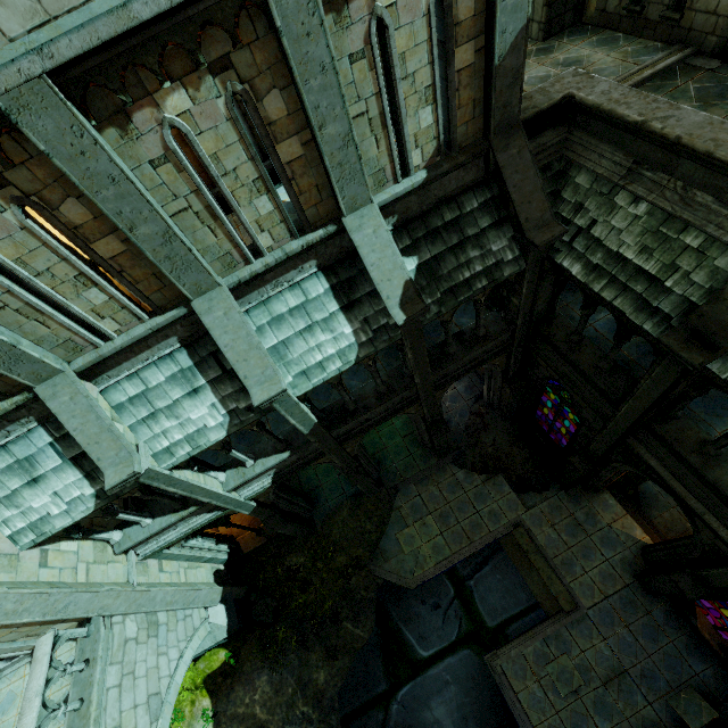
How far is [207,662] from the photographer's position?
1298 cm

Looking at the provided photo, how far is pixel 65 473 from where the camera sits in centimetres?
756

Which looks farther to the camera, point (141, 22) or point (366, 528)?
point (366, 528)

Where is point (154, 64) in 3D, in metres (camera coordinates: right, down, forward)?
(-2.52, -3.59, 4.36)

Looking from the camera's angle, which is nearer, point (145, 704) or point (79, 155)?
point (79, 155)

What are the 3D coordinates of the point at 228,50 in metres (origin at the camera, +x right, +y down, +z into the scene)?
(-1.72, -3.97, 4.61)

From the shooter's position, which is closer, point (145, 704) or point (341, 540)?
point (145, 704)

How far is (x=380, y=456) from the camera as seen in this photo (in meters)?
15.6

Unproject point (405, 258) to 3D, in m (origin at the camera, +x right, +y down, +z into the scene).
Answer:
(0.88, -2.23, 7.72)

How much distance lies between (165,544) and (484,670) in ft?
35.2

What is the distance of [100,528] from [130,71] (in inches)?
419

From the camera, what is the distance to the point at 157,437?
771cm

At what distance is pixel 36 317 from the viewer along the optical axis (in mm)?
5953

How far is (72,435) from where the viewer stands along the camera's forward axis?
22.5 ft

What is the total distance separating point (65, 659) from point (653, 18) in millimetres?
20221

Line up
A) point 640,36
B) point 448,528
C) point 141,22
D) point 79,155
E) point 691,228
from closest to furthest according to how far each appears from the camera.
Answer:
point 141,22 < point 79,155 < point 691,228 < point 640,36 < point 448,528

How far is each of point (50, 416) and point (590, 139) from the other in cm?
1218

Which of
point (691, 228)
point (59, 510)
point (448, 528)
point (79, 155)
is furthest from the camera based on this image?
point (448, 528)

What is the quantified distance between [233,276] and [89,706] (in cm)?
950

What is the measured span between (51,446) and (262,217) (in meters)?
6.31

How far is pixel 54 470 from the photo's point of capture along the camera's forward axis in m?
7.51

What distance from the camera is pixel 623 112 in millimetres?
6457

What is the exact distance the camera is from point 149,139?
4.91 m
